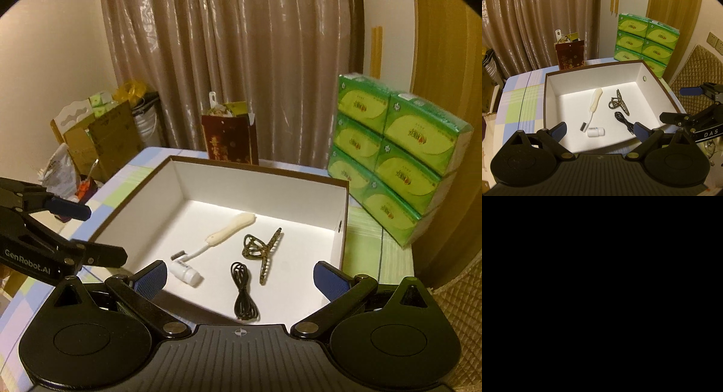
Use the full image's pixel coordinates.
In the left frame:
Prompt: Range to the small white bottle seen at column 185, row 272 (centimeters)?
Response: 33.4

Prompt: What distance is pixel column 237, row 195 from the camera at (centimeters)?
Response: 42.1

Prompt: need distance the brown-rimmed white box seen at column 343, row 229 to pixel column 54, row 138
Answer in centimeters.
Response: 164.0

